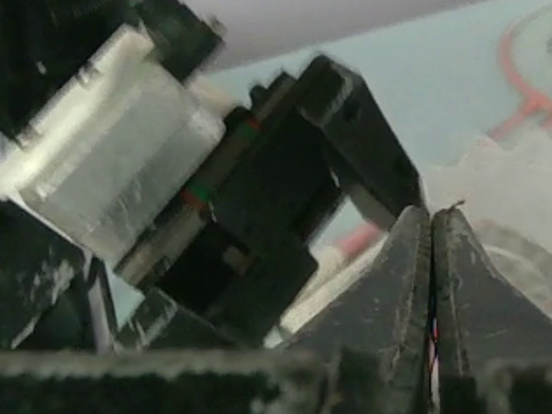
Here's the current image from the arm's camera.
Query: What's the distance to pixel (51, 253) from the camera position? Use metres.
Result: 0.509 metres.
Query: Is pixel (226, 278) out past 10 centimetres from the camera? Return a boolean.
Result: True
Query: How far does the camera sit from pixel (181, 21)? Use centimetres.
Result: 18.6 centimetres.
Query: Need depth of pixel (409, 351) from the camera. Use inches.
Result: 3.2 inches.
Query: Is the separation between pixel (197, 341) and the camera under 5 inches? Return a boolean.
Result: False
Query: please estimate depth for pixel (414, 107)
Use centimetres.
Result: 73.1 centimetres.
